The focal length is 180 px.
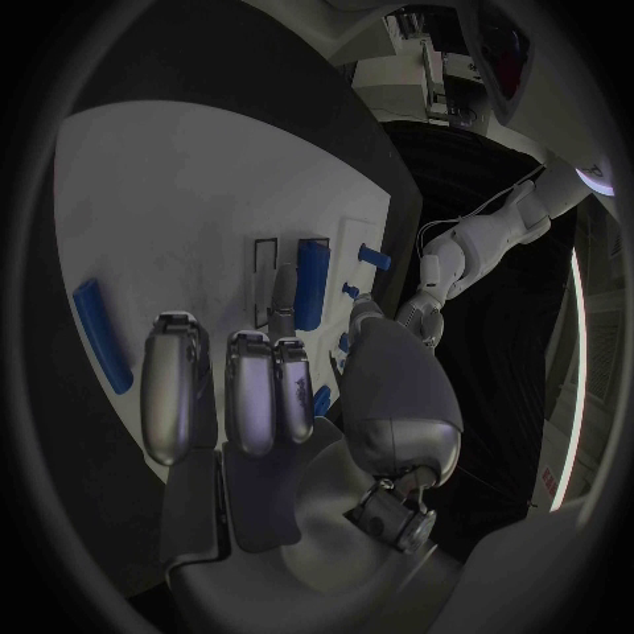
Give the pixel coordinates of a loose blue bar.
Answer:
(101, 334)

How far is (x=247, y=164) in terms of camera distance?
9.7 cm

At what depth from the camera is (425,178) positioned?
0.962m

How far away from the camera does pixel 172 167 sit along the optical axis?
0.064m

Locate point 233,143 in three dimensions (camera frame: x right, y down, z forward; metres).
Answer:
(-0.049, -0.086, 0.084)

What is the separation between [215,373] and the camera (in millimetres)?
127

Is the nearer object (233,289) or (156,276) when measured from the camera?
(156,276)

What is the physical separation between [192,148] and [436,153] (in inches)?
58.89

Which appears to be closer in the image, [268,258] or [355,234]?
[268,258]

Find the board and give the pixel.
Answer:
(173, 197)

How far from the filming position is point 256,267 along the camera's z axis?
0.120 meters

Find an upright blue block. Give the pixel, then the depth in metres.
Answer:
(311, 279), 0.143 metres

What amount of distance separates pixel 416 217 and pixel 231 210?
60.3 centimetres

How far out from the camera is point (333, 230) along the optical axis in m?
0.187

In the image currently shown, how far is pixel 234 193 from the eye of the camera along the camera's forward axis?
9.8 centimetres

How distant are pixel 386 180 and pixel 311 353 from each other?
10.23 inches

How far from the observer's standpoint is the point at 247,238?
11.6 centimetres

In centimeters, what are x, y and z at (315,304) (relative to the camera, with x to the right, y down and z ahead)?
(0.2, -0.8, 15.5)

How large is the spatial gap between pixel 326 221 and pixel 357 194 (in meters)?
0.067

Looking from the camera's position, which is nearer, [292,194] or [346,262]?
[292,194]
